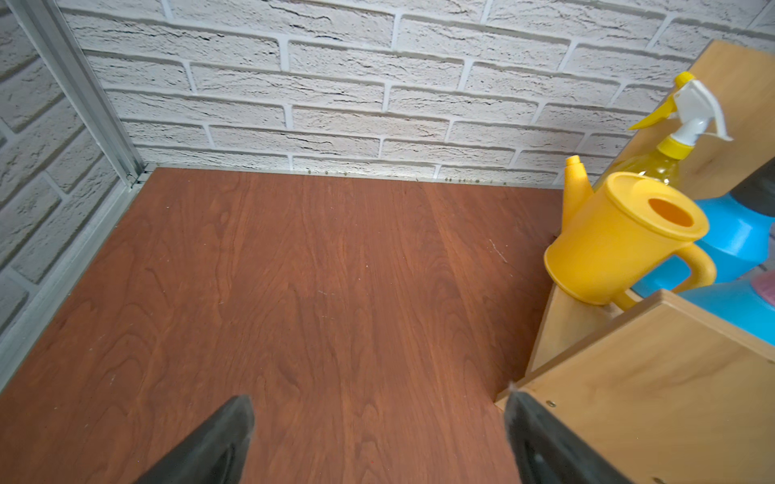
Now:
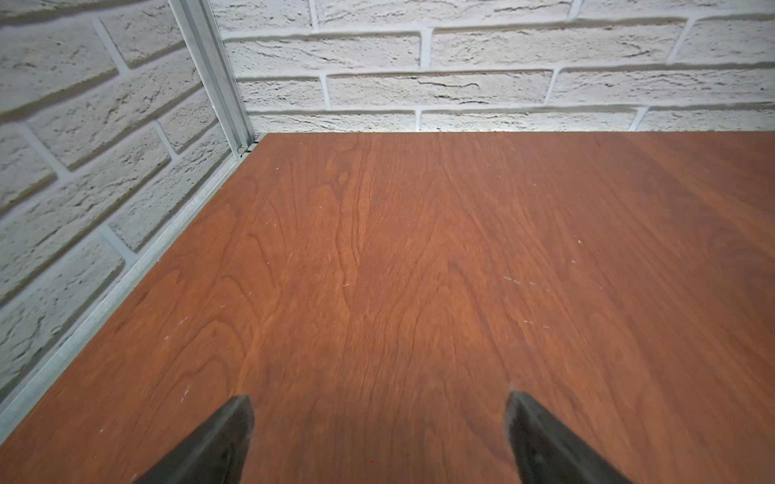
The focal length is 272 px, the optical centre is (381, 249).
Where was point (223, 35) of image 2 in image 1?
[104, 85]
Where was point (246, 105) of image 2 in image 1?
[132, 139]
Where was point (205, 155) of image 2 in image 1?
[93, 188]
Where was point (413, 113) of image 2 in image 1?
[286, 156]
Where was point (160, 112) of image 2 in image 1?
[47, 163]
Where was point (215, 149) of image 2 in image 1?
[103, 180]
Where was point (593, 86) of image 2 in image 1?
[406, 151]
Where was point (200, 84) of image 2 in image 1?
[82, 126]
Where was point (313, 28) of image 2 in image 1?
[192, 92]
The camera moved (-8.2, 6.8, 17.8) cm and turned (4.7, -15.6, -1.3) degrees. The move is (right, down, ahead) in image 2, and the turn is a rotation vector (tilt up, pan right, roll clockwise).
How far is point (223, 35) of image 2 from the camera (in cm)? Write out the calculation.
Match in image 1: (104, 85)
Lens distortion: small, but non-square pixels can throw off triangulation
Estimated depth ≈ 38.5 cm
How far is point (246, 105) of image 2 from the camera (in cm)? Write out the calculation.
Match in image 1: (132, 139)
Lens distortion: small, but non-square pixels can throw off triangulation
Estimated depth ≈ 44.8 cm
